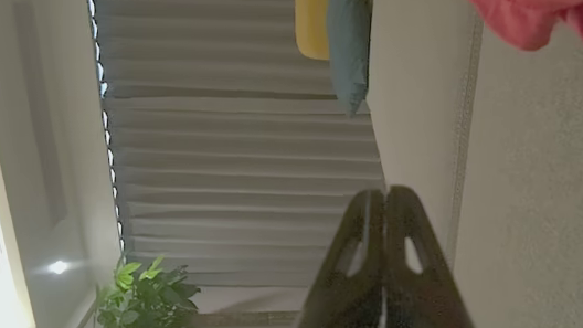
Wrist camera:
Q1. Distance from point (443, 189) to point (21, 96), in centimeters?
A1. 356.5 centimeters.

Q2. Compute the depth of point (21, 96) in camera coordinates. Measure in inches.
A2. 145.2 inches.

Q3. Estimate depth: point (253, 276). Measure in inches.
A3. 178.3 inches.

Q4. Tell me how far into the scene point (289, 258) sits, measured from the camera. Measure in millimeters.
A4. 4444 millimeters.

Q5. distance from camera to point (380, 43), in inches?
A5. 51.0 inches.

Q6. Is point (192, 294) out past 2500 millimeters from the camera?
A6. Yes.

